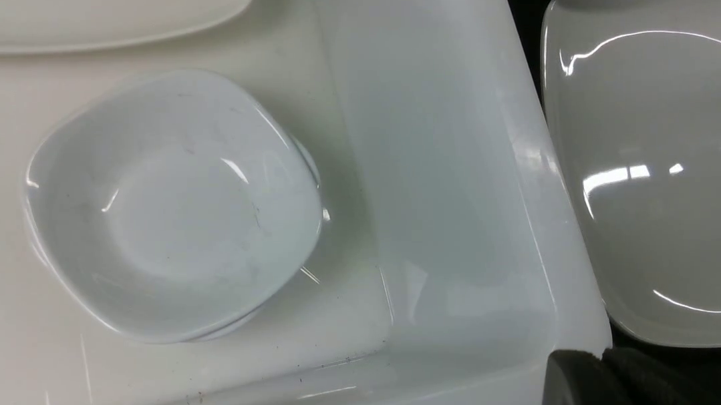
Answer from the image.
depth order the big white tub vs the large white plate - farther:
The large white plate
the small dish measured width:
4.9 in
